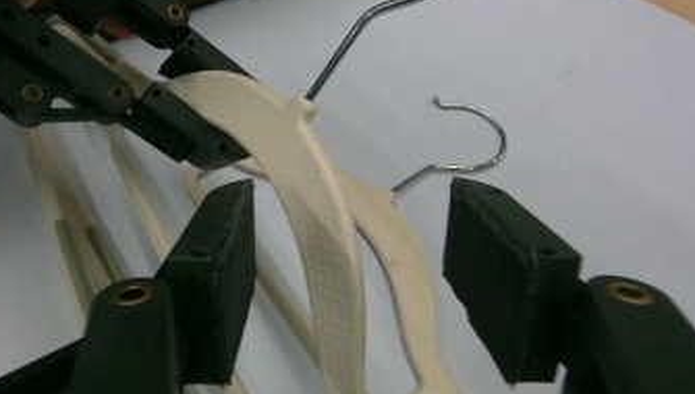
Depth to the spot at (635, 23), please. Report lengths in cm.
about 29.7 cm

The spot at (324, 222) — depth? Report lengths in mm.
about 112 mm

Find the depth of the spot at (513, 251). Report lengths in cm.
about 7.8 cm

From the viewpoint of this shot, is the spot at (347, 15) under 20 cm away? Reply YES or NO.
NO

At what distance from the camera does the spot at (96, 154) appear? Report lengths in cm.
about 23.4 cm

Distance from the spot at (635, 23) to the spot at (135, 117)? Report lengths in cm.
about 30.8 cm

